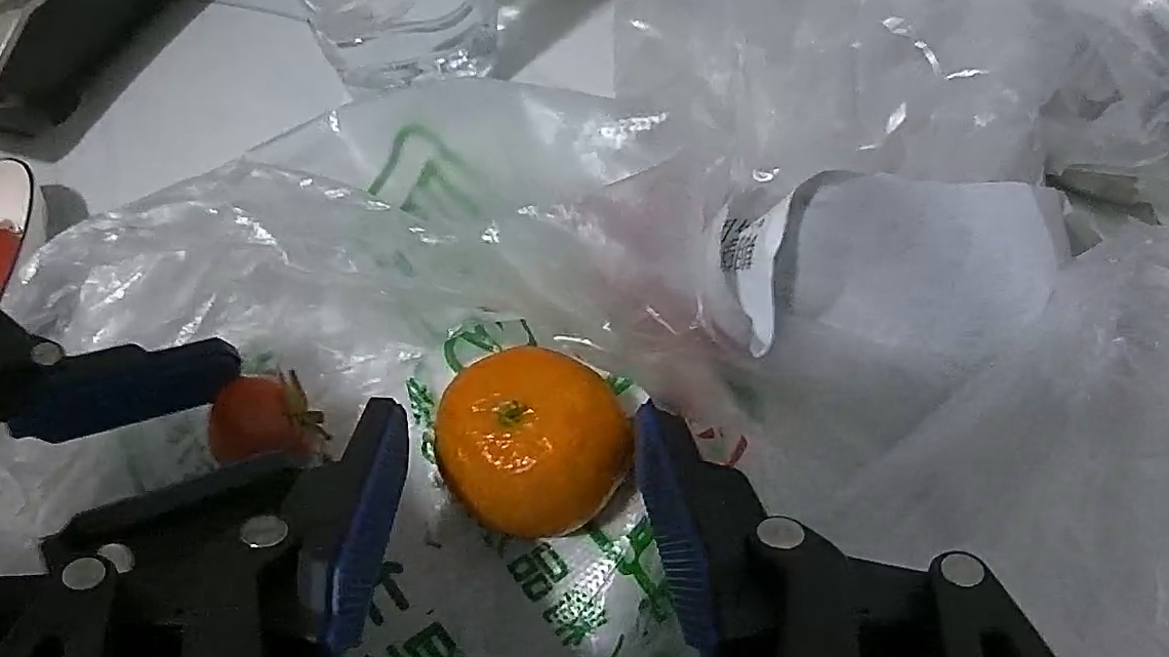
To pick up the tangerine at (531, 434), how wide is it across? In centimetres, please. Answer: 3.7 centimetres.
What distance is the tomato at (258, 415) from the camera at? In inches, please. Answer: 5.2 inches.
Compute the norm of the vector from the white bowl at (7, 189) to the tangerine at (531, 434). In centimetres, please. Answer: 27.9 centimetres.
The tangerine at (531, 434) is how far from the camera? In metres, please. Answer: 0.113 metres.
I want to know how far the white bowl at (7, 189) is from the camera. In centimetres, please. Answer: 22.7 centimetres.
